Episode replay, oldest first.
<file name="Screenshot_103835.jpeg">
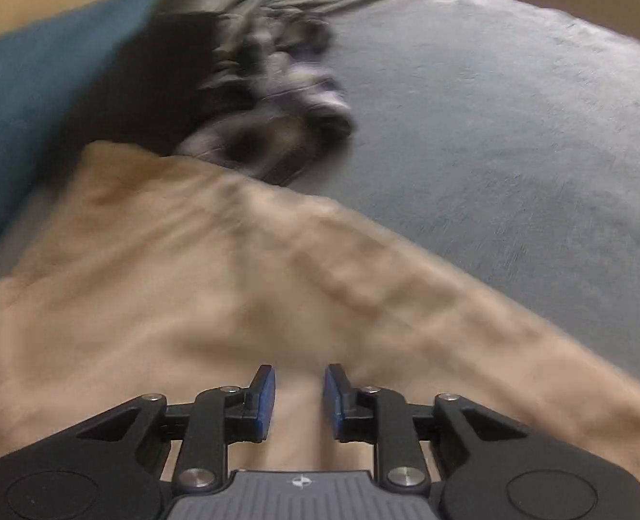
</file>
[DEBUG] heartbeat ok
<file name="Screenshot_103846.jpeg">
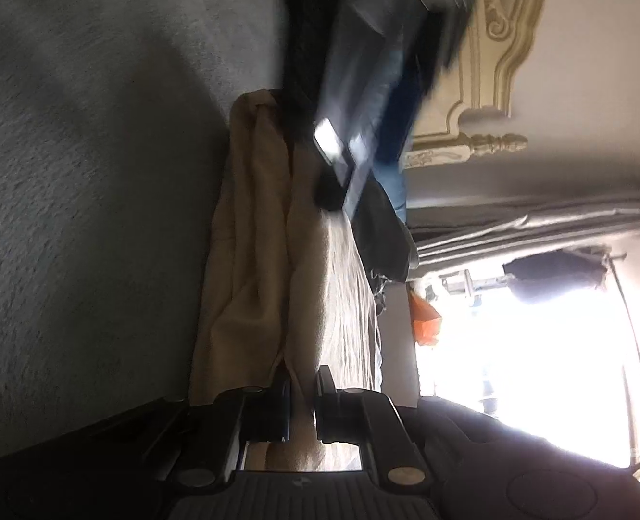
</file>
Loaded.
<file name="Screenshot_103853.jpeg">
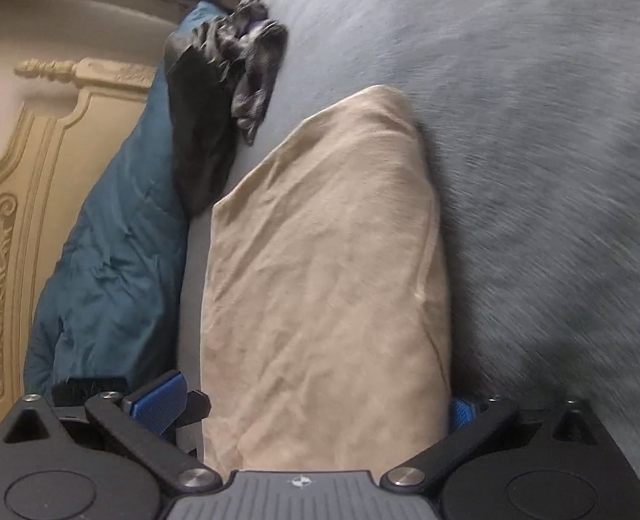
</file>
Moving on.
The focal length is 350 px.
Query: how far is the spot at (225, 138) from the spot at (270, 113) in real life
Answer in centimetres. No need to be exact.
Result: 13
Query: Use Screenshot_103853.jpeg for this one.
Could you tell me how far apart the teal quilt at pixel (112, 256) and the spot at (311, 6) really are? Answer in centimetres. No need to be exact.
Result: 61
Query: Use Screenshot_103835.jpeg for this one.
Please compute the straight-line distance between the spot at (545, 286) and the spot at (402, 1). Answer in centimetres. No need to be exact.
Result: 49
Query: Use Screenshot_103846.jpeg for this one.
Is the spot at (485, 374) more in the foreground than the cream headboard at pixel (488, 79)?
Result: No.
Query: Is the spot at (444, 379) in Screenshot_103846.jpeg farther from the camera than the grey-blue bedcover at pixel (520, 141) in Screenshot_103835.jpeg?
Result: Yes.
